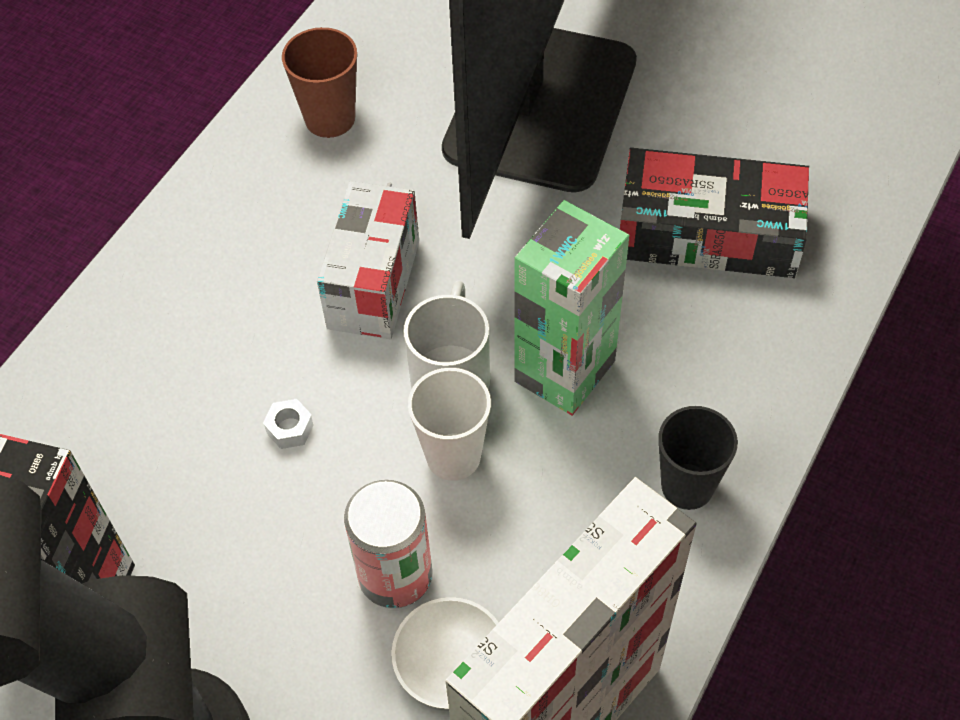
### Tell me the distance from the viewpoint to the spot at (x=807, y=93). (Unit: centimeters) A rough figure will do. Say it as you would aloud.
one hundred fifty-two centimetres

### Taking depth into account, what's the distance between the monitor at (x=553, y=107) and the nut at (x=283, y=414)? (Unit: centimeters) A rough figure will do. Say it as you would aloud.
forty-six centimetres

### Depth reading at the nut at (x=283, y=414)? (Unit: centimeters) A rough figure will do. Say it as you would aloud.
one hundred thirty centimetres

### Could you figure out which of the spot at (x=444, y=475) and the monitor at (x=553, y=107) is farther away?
the monitor at (x=553, y=107)

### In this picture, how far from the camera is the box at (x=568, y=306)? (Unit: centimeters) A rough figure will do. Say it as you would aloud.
one hundred sixteen centimetres

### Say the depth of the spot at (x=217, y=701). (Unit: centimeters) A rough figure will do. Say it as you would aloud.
one hundred thirteen centimetres

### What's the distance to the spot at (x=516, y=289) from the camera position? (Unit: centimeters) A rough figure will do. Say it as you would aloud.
one hundred twenty centimetres

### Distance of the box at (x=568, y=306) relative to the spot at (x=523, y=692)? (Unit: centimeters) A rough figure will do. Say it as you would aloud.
thirty-nine centimetres

